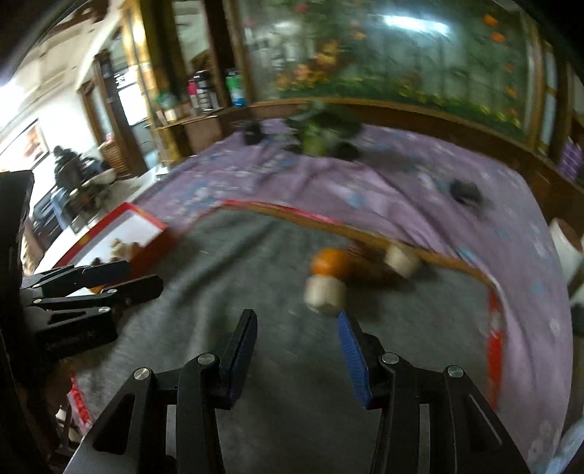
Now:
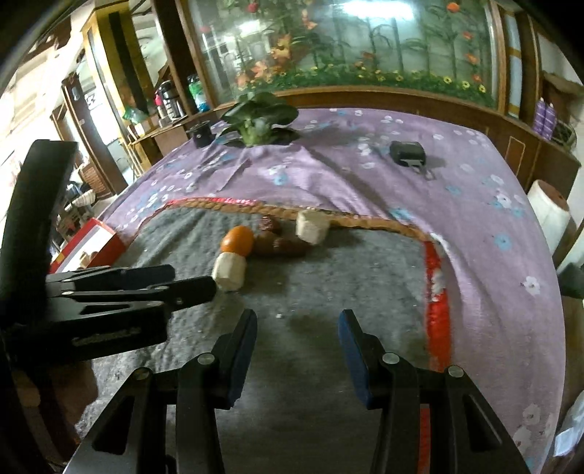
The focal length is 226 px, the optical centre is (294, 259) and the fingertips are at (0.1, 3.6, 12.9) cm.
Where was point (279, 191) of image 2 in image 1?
[357, 214]
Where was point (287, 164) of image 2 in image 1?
[359, 185]
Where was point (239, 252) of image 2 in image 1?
[340, 277]
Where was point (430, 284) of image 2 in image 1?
[490, 322]
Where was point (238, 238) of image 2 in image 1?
[338, 262]
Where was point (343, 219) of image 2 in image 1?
[425, 255]
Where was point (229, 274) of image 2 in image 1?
[335, 301]
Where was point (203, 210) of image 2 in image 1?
[275, 219]
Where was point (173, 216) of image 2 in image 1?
[237, 219]
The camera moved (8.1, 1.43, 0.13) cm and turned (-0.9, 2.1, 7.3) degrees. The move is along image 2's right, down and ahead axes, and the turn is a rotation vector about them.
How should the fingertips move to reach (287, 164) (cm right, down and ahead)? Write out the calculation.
Same point in image 1: (359, 185)
Lens distortion: too large to triangulate
Depth ~ 30.7 cm
Right of the camera ~ -1.0 cm
Down from the camera ~ -13.7 cm
From the fingertips = (right, down, depth) - fingertips = (-1.0, -13.7, 30.7) - (0.1, 3.6, 12.9) = (-1.1, -17.3, 17.8) cm
If I closed now, would that point be between the fingertips? no
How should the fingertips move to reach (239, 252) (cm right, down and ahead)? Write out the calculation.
Same point in image 1: (340, 277)
Lens distortion: small
Without the rotation = (340, 277) rotated by (0.9, -2.1, -7.3) degrees = (333, 268)
Parallax in x = 333 - 239 = 94 px
Pixels from centre = 333 - 294 = 39 px
Depth = (focal length * move right - pixels from centre * move ahead) / parallax = (226 * 8.1 - 39 * 0.13) / 94 = (1830.6 - 5.07) / 94 = 1825.53 / 94 = 19.4 cm
Right of the camera ~ -4.9 cm
Down from the camera ~ -0.6 cm
From the fingertips = (right, down, depth) - fingertips = (-4.9, -0.6, 19.4) - (0.1, 3.6, 12.9) = (-5.0, -4.2, 6.5) cm
If I closed now, would that point be between the fingertips? no
